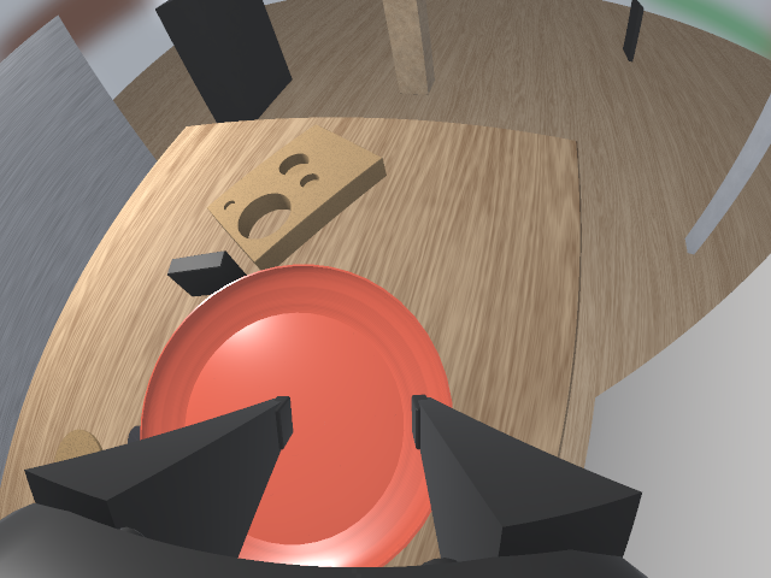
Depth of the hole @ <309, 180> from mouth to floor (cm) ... 0.8 cm
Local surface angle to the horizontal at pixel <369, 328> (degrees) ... 25°
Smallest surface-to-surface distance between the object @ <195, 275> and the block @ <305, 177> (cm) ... 1.1 cm
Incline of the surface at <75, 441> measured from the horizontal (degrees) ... 0°
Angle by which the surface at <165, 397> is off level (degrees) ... 31°
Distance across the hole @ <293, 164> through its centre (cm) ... 3.0 cm
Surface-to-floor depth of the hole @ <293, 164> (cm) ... 1.3 cm
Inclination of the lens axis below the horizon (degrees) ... 59°
